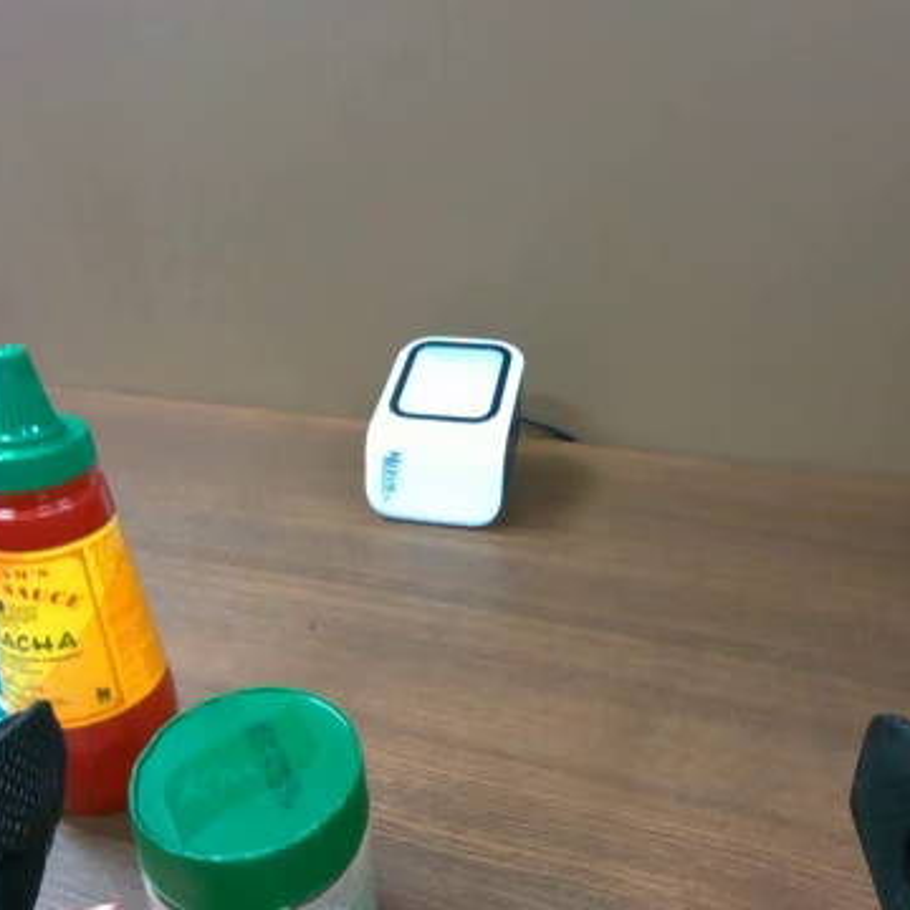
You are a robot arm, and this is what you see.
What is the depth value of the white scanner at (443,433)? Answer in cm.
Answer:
roughly 51.3 centimetres
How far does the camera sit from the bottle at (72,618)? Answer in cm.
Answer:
roughly 28.2 centimetres
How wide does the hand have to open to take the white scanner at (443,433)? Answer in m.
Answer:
roughly 0.092 metres
